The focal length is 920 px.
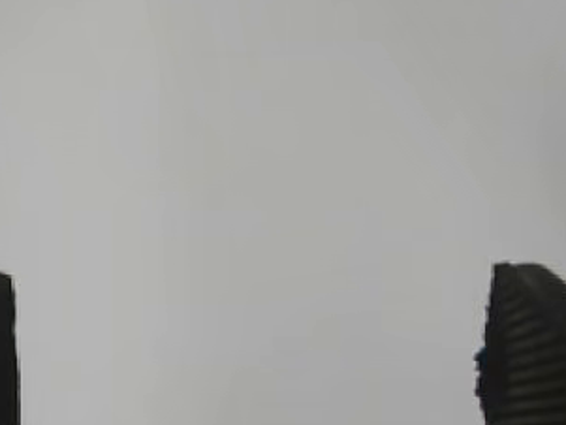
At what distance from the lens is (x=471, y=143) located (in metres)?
0.436

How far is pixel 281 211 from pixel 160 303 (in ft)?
0.225

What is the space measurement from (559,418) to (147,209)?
32.5 cm

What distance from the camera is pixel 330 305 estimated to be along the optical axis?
0.390 metres

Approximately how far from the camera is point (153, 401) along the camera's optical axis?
365mm

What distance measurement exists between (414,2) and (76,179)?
0.203 metres

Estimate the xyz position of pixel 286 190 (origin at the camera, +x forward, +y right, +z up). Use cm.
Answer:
(42.0, 0.2, 1.0)

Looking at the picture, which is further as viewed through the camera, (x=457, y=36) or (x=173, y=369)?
(x=457, y=36)

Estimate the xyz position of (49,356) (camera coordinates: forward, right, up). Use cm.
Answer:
(37.3, -9.3, -5.7)

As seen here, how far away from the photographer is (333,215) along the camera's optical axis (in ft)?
1.357

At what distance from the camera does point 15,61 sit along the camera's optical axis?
454mm

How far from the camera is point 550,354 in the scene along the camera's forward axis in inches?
3.96

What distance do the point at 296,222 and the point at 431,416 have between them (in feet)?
0.330

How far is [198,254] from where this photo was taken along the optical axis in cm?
40.0

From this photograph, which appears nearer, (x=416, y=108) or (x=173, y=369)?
(x=173, y=369)

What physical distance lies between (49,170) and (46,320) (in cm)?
7.5

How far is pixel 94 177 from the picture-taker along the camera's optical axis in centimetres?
41.9

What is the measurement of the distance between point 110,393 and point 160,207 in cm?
8.7

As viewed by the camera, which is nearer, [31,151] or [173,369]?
[173,369]

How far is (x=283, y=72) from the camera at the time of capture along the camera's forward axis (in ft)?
1.503

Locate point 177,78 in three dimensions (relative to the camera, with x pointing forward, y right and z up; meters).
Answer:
(0.453, -0.052, 0.067)
